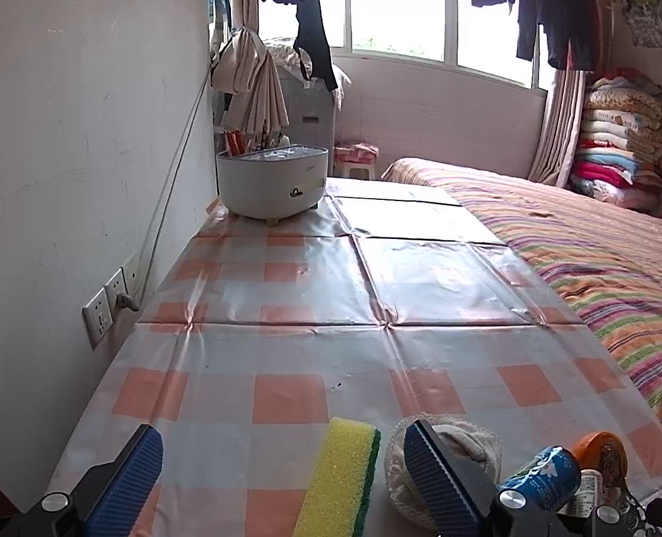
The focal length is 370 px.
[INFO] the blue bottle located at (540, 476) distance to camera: 17.0cm
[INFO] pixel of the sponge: (332, 512)
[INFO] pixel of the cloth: (482, 445)
